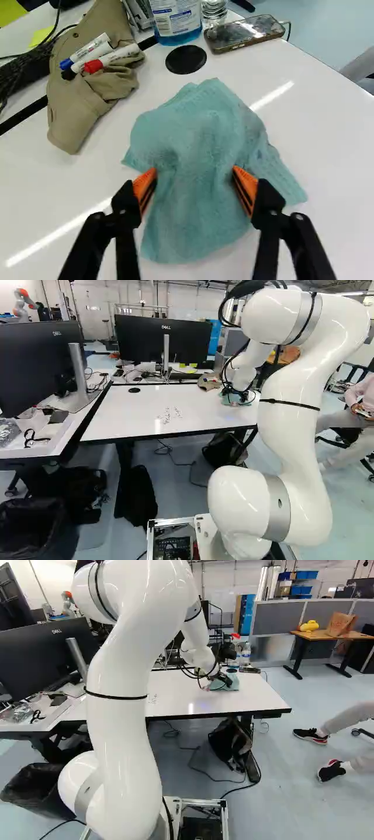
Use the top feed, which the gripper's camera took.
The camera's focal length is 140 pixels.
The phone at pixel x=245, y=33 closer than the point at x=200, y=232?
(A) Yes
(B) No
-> (B)
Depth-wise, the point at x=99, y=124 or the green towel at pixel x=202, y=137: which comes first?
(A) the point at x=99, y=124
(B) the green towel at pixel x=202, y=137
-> (B)
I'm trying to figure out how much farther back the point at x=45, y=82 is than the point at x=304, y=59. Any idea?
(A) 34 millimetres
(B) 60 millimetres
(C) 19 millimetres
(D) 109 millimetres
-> (B)
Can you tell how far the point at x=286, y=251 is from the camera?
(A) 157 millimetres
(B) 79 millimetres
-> (A)
